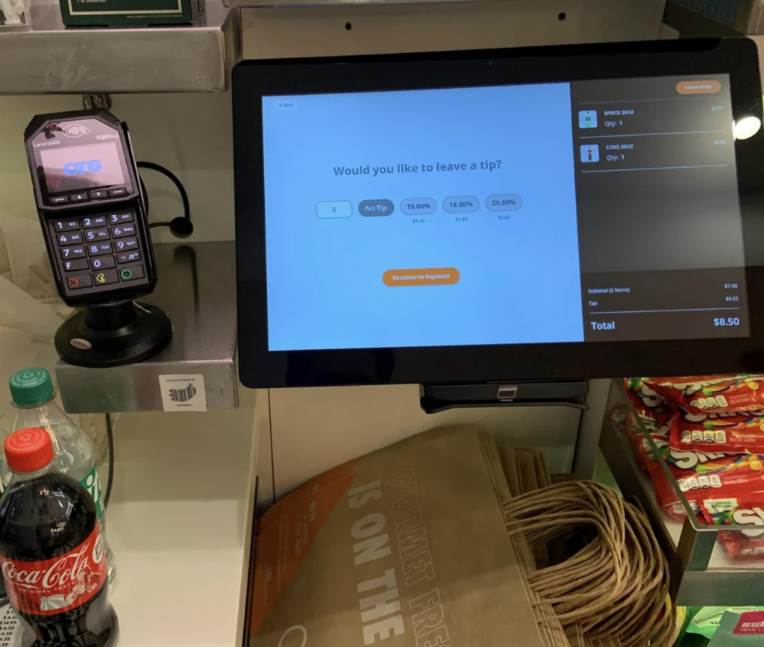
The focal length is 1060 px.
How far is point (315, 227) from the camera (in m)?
0.74
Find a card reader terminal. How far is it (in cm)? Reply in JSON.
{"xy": [95, 236], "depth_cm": 71.7}
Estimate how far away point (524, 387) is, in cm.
74.6
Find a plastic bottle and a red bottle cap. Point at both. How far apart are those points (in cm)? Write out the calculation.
Plastic bottle: at (61, 439), depth ≈ 78.3 cm
Red bottle cap: at (28, 450), depth ≈ 65.9 cm
Offset in the image plane ≈ 1.8 cm
Depth offset = 78.3 − 65.9 = 12.4 cm
Straight-line distance = √(offset in the image plane² + depth offset²) = √(1.8² + 12.4²) = 12.5 cm
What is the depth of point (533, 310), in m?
0.74
